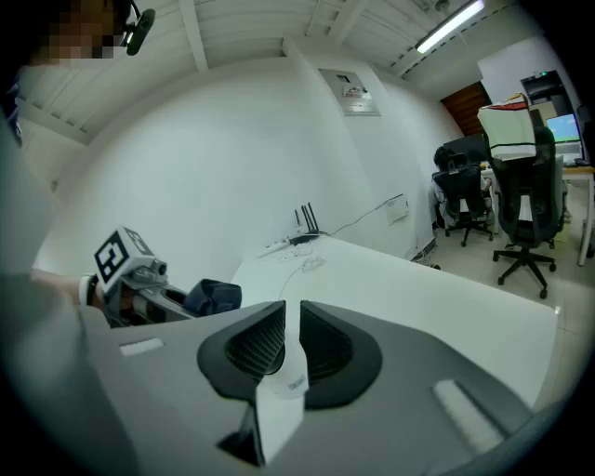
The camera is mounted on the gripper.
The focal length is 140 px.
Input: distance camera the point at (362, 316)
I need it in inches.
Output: approx. 2.9 inches
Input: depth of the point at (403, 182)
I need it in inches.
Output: approx. 42.7 inches
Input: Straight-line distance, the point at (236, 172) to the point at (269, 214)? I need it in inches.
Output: approx. 15.9 inches
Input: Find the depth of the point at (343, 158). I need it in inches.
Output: approx. 41.7 inches
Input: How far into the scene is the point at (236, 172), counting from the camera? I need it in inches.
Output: approx. 37.9 inches
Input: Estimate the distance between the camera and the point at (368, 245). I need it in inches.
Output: approx. 41.2 inches
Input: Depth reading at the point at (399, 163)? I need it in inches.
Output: approx. 41.8 inches
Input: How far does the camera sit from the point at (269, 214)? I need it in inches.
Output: approx. 41.4 inches
